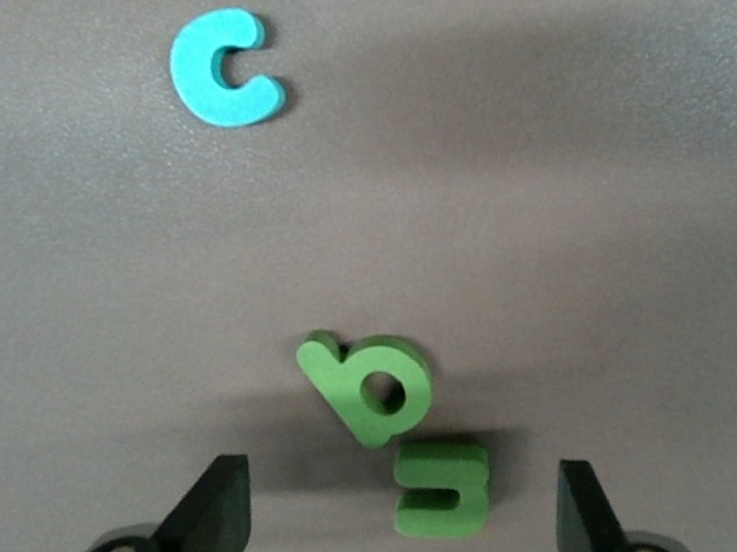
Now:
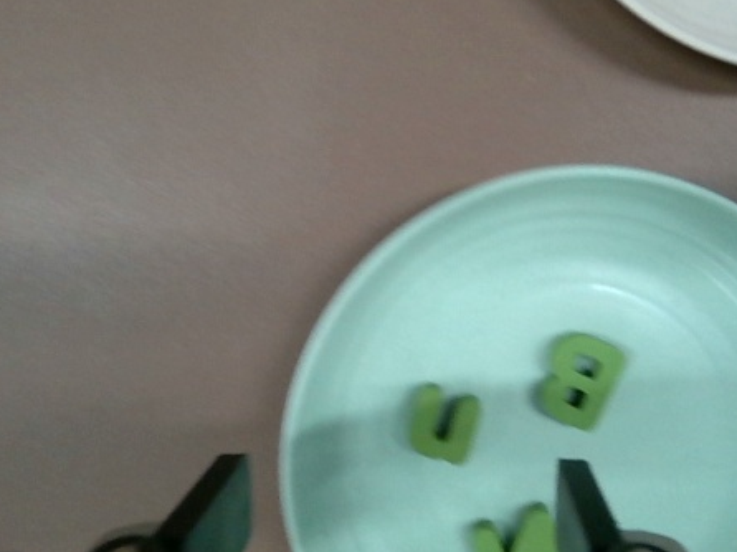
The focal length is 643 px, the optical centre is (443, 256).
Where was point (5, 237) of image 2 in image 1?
[718, 107]
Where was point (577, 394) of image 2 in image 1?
out of view
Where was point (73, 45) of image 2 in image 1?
out of view
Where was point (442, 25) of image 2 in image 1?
out of view
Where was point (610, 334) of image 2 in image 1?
out of view
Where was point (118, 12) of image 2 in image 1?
out of view
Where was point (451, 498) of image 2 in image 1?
out of view
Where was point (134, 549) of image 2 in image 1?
on the gripper
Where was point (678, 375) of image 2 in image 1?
out of view
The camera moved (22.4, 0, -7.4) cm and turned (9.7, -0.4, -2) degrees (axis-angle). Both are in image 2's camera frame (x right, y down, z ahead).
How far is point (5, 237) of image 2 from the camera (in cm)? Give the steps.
Same point in image 1: (718, 107)
Lens distortion: small
With the camera's turn undone = (718, 107) rotated by (-9.7, 0.4, 2) degrees = (720, 228)
Shift in x = 720 − 5 = 715 px
Pixels from centre = 720 − 443 = 277 px
Depth = (focal length × move right − pixels from centre × move ahead) / shift = (643 × 22.4 − 277 × (-7.4)) / 715 = (14403.2 − (-2049.8)) / 715 = 16453 / 715 = 23.0 cm
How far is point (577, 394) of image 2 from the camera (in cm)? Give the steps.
Same point in image 1: out of view, so can't triangulate
Estimated depth ≈ 22.6 cm
